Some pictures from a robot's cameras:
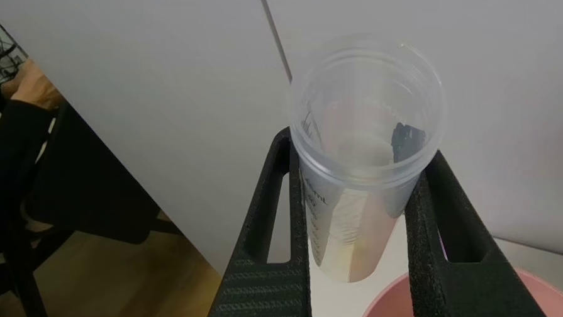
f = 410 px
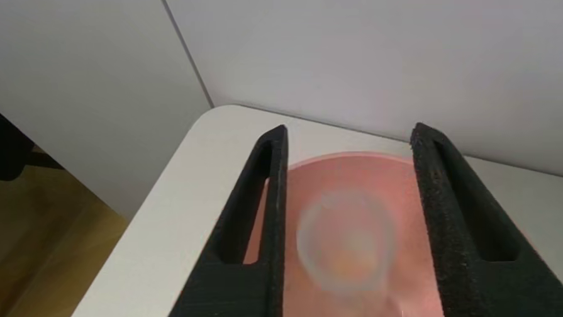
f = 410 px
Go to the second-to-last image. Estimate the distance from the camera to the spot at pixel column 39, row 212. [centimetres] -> 81.4 centimeters
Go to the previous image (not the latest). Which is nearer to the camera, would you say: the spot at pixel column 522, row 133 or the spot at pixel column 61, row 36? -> the spot at pixel column 522, row 133
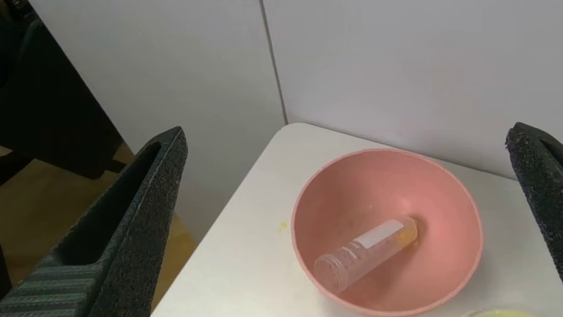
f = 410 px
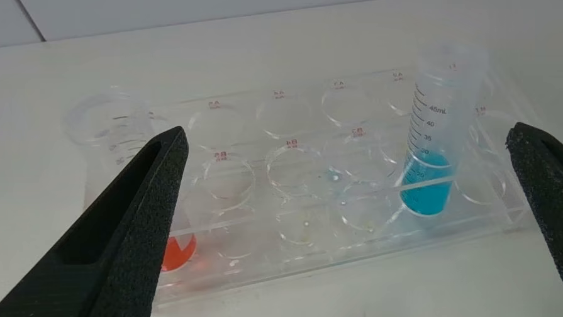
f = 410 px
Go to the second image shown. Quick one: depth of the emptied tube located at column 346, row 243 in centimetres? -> 23.4 centimeters
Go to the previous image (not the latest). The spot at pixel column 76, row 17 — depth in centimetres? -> 57.0 centimeters
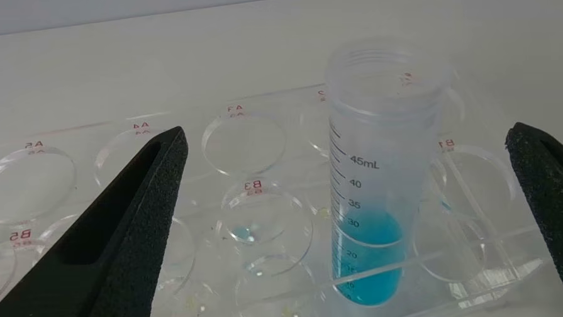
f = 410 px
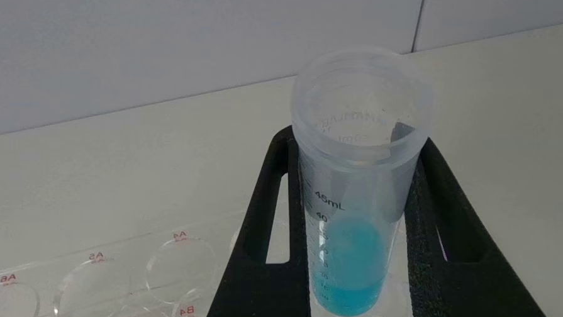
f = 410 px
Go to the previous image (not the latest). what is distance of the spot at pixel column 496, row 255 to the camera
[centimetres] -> 19.9 centimeters
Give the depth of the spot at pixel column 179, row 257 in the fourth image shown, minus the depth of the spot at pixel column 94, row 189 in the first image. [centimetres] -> -66.2 centimeters
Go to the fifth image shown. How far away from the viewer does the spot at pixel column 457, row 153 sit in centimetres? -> 23.5 centimeters
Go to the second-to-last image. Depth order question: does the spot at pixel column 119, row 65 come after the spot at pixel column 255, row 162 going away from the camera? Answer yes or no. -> yes
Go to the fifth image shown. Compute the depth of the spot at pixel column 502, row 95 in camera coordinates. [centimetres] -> 26.4 centimeters
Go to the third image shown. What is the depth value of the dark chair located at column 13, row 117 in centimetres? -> 85.1 centimeters
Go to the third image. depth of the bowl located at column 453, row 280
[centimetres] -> 29.1 centimeters
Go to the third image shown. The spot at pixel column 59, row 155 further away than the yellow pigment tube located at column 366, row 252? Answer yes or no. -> yes
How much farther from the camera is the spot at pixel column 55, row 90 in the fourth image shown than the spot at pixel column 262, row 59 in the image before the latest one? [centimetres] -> 7.3 centimeters
